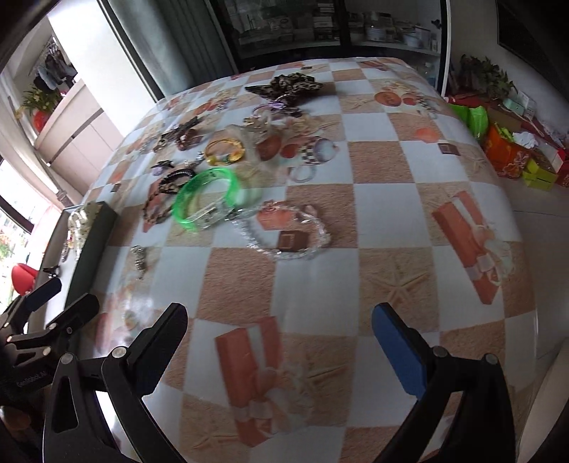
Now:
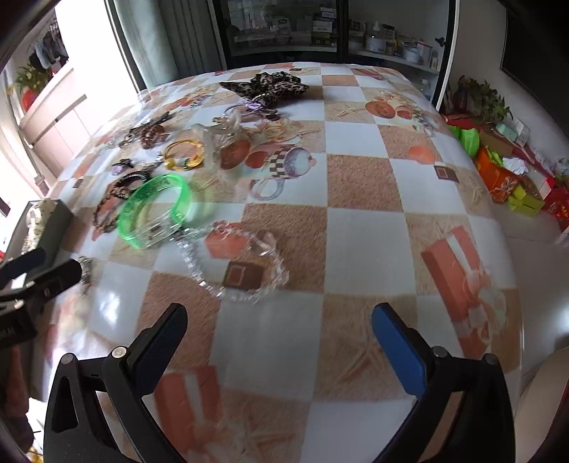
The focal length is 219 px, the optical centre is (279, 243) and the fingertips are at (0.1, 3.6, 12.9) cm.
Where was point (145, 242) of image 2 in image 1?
[202, 224]
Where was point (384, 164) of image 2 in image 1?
[396, 146]
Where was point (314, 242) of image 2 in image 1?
[346, 210]
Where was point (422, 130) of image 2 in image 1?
[426, 113]
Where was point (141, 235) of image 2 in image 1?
[198, 219]
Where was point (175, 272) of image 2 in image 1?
[232, 245]
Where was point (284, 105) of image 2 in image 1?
[304, 103]
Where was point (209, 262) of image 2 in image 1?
[262, 233]
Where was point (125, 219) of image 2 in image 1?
[178, 209]
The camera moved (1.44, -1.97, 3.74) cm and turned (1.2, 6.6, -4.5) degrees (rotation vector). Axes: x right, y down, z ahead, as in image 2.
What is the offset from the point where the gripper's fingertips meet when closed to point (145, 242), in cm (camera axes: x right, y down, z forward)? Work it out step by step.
Same point in image 1: (202, 224)
Lens distortion: too large to triangulate
Depth by eye ≈ 15.6 cm
Right of the camera ≈ -11.0 cm
Down from the camera ≈ -0.1 cm
Offset = (right, down, depth) - fingertips = (-11.0, -0.1, 15.6) - (0.1, 3.6, 12.9) = (-11.1, -3.7, 2.7) cm
Would the fingertips close on that exact spot? no
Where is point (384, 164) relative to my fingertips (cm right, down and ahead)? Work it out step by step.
Same point in image 1: (396, 146)
Lens distortion: too large to triangulate
Depth by eye ≈ 17.9 cm
Right of the camera ≈ 10.0 cm
Down from the camera ≈ -7.4 cm
Offset = (right, down, depth) - fingertips = (10.0, -7.4, 17.9) - (0.1, 3.6, 12.9) = (9.9, -11.0, 5.0) cm
Would the fingertips close on that exact spot? no
